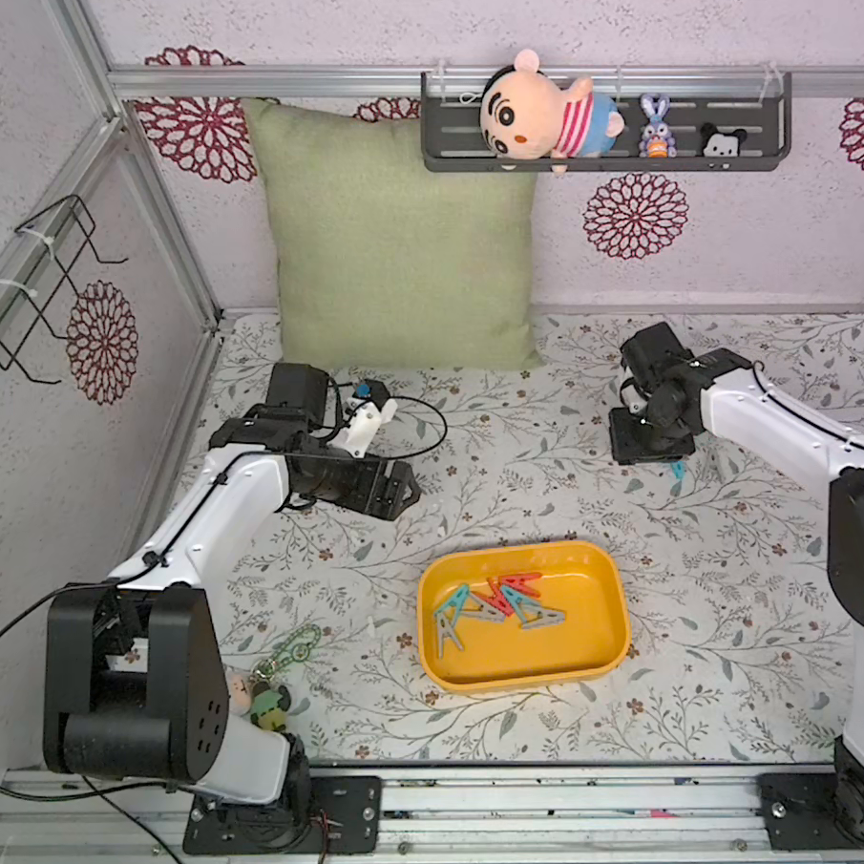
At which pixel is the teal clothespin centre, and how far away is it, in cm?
(515, 599), 90.1 cm
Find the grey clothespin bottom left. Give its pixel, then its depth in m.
(444, 628), 0.874 m
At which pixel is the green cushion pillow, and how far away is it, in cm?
(403, 239), 99.7 cm
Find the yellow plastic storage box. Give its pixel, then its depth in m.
(537, 612), 0.892 m
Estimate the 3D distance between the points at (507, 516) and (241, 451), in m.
0.471
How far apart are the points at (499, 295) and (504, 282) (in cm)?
2.1
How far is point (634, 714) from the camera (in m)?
0.826
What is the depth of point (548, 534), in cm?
97.3
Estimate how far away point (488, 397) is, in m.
1.128
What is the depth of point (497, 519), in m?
0.988
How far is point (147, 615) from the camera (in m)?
0.466
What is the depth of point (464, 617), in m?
0.890
